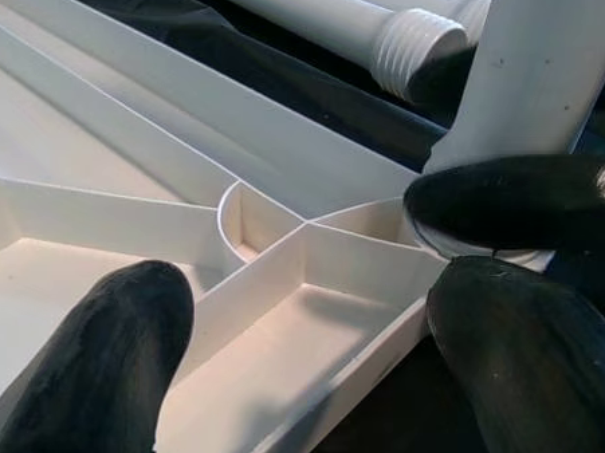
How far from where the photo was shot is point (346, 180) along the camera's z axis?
22.5cm

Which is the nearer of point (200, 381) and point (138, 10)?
point (200, 381)

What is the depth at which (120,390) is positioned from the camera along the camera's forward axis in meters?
0.07

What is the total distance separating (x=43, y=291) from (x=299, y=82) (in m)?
0.19

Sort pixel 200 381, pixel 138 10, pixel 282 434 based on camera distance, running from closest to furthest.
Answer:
pixel 282 434 < pixel 200 381 < pixel 138 10

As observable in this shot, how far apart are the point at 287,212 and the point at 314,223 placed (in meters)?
0.01

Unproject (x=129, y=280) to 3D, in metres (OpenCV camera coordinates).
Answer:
(-0.028, 0.009, 0.086)

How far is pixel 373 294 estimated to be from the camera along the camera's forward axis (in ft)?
0.63

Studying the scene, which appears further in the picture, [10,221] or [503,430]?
[10,221]

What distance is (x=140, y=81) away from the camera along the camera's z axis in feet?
0.98

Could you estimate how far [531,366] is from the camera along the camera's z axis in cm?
7.2

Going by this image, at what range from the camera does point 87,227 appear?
204mm

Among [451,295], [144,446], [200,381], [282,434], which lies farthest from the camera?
[200,381]

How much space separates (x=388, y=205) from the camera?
0.641 ft

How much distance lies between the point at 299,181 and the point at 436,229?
92 mm

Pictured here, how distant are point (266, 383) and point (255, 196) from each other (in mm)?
71

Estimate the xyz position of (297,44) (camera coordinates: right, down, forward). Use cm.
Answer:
(-0.4, -11.6, 35.6)

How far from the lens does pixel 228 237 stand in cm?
20.3

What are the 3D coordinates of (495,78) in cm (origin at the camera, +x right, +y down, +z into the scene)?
(5.2, -4.0, 15.1)

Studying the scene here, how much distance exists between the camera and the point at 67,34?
0.34m

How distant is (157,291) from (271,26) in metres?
0.32

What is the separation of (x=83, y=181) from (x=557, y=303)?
21.5cm

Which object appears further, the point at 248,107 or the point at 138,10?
the point at 138,10
